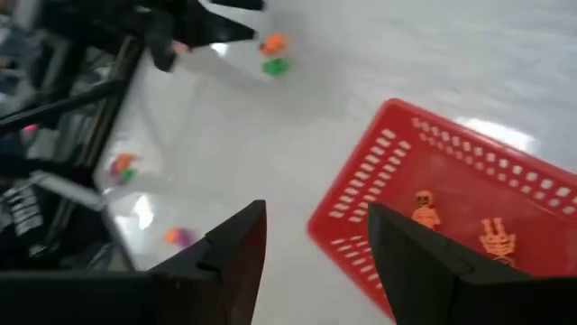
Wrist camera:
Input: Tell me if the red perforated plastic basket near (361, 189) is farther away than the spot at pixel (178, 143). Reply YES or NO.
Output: NO
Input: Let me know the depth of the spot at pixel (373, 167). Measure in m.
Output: 0.211 meters
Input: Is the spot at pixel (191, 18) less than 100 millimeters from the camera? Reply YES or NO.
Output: NO
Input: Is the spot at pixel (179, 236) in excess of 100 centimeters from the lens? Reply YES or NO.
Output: NO
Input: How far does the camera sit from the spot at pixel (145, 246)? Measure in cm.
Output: 51.4 centimeters
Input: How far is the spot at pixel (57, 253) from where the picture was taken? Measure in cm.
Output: 70.6 centimeters
